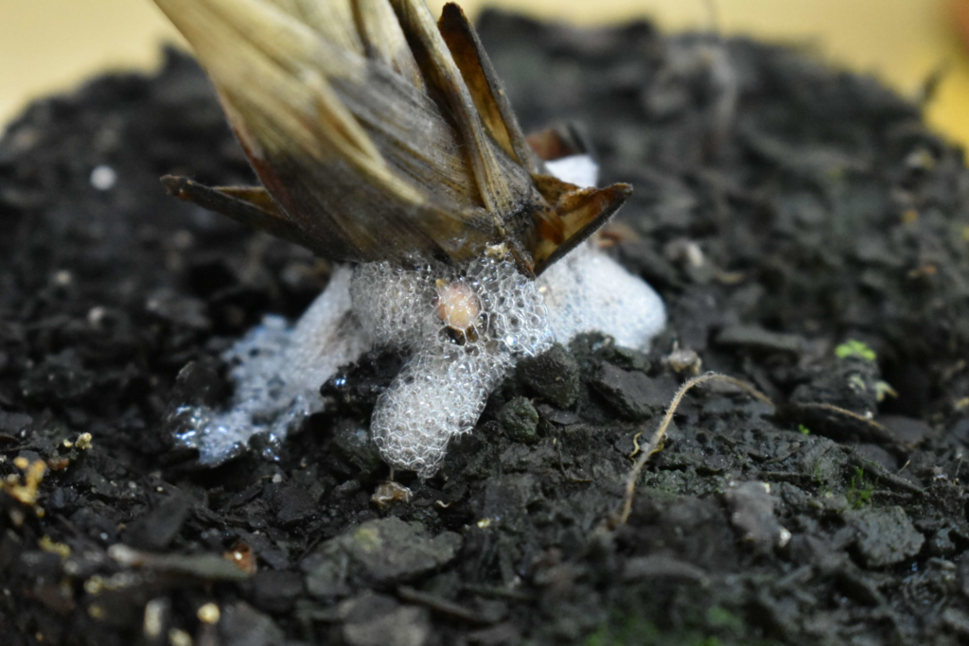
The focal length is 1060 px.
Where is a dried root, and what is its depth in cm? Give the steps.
Position in the image: (662, 430)
Edge pixels: (616, 525), (727, 375)
Size in the image = √((727 − 616)² + (525 − 375)²) = 187 px
Real size ≈ 1.6 cm
Depth = focal length × real size / size in the image = 1060 × 1.6 / 187 = 9.1 cm
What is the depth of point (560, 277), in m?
0.105
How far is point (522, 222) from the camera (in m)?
0.099
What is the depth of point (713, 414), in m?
0.101
